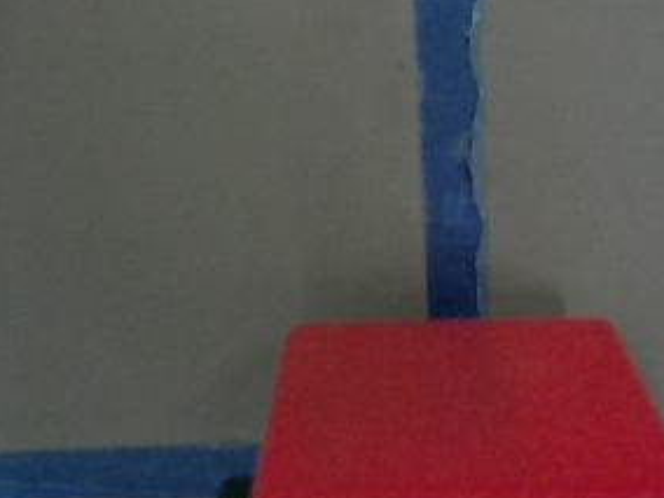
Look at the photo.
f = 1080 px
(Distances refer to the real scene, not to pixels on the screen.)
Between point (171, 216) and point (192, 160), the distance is 1.0 centimetres.
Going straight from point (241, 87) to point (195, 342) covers 4.2 centimetres.
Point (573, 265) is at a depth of 16.5 centimetres.
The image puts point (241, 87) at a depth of 15.8 centimetres.
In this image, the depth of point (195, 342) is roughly 17.4 centimetres.
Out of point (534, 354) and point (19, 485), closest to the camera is point (534, 354).
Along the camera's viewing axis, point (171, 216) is 16.6 centimetres out.
